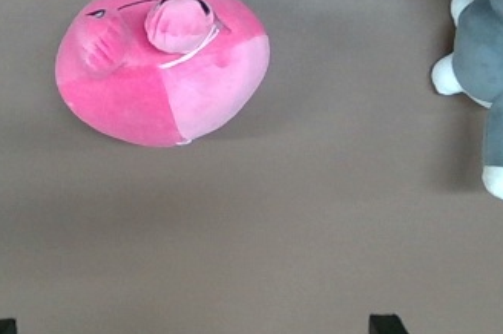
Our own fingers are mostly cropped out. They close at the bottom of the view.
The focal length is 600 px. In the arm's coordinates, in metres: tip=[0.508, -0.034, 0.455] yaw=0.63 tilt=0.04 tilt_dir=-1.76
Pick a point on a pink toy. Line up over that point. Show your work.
Pink toy: at (160, 62)
Going straight down, the gripper lands at: (229, 118)
Error right in the picture ≈ -0.051 m
Error up in the picture ≈ 0.056 m
Picture right, in the arm's axes = (cos(yaw), sin(yaw)) = (cos(0.63), sin(0.63)) = (0.808, 0.589)
Picture up, in the arm's axes = (-sin(yaw), cos(yaw)) = (-0.589, 0.808)
Move = error right * picture right + error up * picture up = -0.051 * (0.808, 0.589) + 0.056 * (-0.589, 0.808) = (-0.074, 0.015) m
Goal = tip + move = (0.508, -0.034) + (-0.074, 0.015) = (0.434, -0.019) m
Length of the move = sqrt((-0.074)^2 + 0.015^2) = 0.076 m
Lined up to begin with (within 0.02 m)? 0.076 >= 0.02, so no
